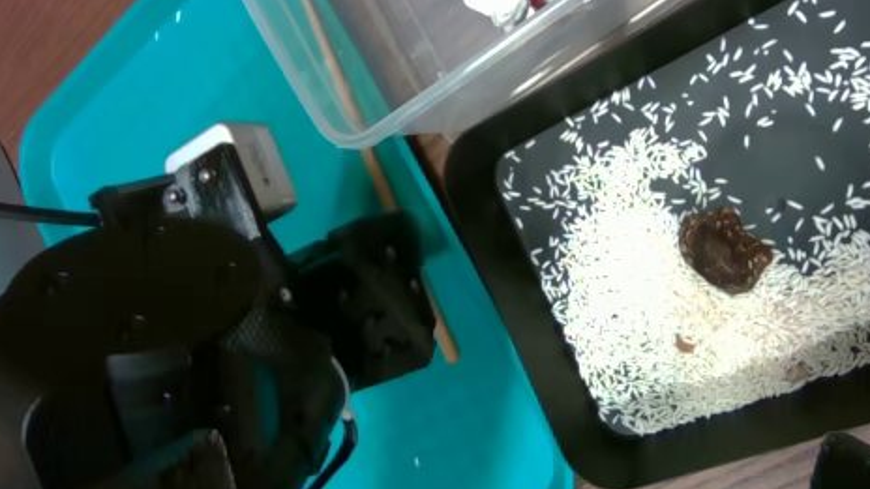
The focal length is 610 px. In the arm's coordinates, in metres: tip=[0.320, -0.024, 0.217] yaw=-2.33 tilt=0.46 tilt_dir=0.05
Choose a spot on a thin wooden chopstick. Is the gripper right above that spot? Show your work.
Thin wooden chopstick: at (383, 188)
Going straight down, the gripper lands at: (672, 263)
Gap right in the image ≈ -0.167 m
Gap up in the image ≈ 0.035 m
Image right, in the arm's axes = (cos(yaw), sin(yaw)) = (cos(-2.33), sin(-2.33)) = (-0.688, -0.725)
Image up, in the arm's axes = (-sin(yaw), cos(yaw)) = (0.725, -0.688)
Move = gap right * image right + gap up * image up = -0.167 * (-0.688, -0.725) + 0.035 * (0.725, -0.688) = (0.140, 0.097) m
Goal = tip + move = (0.320, -0.024) + (0.140, 0.097) = (0.460, 0.073) m
Distance to move = sqrt(0.140^2 + 0.097^2) = 0.170 m
Lined up (within 0.02 m)? 0.170 >= 0.02, so no
